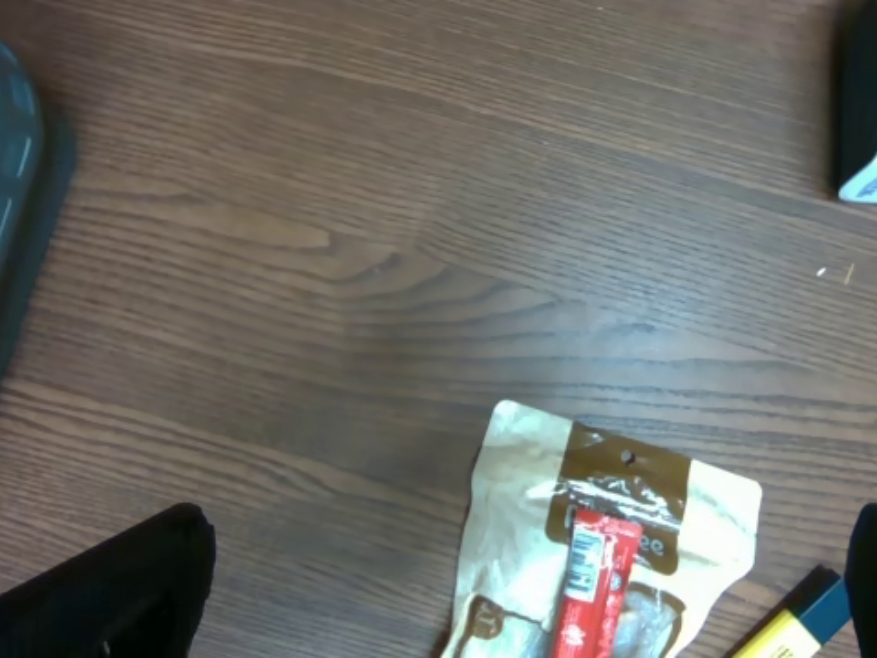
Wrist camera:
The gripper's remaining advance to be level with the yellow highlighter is 14.1 centimeters.
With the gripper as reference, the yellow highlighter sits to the right.
